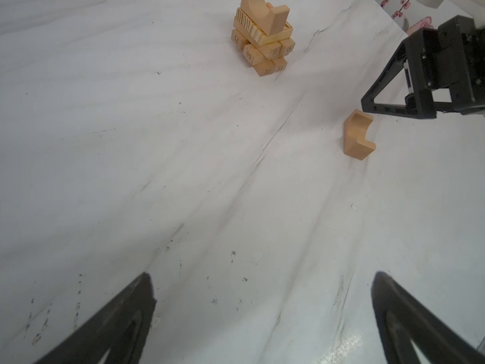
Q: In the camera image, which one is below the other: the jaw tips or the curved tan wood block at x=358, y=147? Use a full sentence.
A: In the camera image, the jaw tips are below the curved tan wood block at x=358, y=147.
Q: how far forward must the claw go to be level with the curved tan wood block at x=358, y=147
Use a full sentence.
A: Depth-wise, along the approach, the curved tan wood block at x=358, y=147 lies in front of the fingers by 21 centimetres.
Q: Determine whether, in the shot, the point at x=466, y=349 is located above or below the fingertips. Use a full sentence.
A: The point at x=466, y=349 appears below the fingertips in the shot.
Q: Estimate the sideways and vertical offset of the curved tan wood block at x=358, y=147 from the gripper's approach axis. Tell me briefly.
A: Move 13 centimetres to the right and 3 centimetres down.
